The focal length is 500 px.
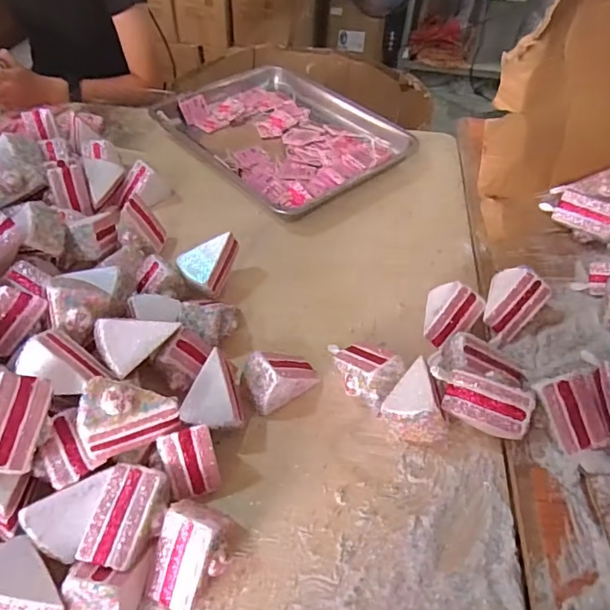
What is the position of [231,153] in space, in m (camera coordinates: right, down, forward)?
(-0.149, -0.309, 1.012)

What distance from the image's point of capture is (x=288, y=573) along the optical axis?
1.634ft

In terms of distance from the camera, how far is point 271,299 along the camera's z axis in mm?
750

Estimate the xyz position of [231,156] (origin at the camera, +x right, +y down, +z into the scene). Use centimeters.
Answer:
(-14.7, -29.9, 100.0)

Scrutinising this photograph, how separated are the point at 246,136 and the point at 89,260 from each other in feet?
1.62

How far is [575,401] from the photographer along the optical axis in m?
0.55

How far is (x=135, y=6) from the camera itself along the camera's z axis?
1.20m

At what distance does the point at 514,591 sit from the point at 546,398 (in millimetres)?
199

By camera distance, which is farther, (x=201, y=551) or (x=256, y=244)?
(x=256, y=244)

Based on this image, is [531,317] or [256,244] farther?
[256,244]

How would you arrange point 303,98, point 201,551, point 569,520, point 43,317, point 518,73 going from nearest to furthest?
1. point 201,551
2. point 569,520
3. point 43,317
4. point 518,73
5. point 303,98

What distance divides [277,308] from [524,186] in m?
0.46

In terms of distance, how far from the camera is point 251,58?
166.8 centimetres

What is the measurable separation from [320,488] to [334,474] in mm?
22

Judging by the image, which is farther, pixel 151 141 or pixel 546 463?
pixel 151 141

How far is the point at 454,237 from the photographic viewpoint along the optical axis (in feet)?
2.78

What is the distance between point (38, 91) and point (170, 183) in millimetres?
480

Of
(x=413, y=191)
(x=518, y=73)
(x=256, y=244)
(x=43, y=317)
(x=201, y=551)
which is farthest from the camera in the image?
(x=413, y=191)

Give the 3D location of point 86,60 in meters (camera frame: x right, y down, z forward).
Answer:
(-0.546, -0.610, 1.242)

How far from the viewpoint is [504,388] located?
54.9cm

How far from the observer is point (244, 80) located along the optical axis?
1201mm

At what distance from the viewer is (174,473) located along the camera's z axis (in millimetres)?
514

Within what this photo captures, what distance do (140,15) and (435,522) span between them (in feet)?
4.18
